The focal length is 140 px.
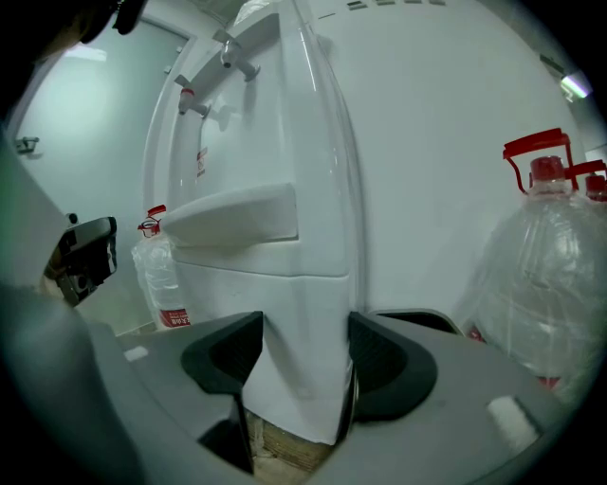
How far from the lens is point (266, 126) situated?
0.116m

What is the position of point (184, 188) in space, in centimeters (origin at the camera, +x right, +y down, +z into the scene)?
(-17.7, -7.8, 17.0)

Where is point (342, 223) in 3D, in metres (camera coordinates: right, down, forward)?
(0.023, -0.010, 0.081)

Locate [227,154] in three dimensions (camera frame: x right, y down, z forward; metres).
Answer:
(-0.094, -0.105, 0.148)

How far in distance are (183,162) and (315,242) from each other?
0.299 m

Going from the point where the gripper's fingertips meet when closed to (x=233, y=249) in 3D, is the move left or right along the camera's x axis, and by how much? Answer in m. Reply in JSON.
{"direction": "left", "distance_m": 0.047}

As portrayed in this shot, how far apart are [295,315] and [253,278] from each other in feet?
0.132

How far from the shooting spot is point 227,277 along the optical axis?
11.1 cm

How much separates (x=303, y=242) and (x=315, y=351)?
0.079 meters

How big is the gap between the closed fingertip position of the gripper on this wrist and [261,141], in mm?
158

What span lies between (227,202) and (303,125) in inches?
3.19

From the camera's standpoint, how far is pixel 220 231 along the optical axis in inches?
4.25

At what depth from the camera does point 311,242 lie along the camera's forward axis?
0.088m

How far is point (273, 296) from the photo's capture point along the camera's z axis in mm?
95

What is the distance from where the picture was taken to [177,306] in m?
0.289

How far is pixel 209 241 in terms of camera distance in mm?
110

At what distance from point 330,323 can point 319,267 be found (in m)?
0.036

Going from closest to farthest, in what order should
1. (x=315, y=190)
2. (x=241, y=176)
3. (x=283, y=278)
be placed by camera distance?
(x=315, y=190) → (x=283, y=278) → (x=241, y=176)

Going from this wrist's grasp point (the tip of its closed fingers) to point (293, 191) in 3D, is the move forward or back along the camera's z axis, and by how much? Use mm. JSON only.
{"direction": "back", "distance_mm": 20}

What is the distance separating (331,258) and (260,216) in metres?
0.052

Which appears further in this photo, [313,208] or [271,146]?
[271,146]

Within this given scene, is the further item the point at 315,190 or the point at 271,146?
the point at 271,146

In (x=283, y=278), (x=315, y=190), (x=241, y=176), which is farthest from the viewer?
(x=241, y=176)

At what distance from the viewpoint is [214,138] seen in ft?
0.525

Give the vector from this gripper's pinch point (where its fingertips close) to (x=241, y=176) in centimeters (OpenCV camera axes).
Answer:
(-5.2, -11.3, 1.6)

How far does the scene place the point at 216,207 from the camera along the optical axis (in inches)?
3.55
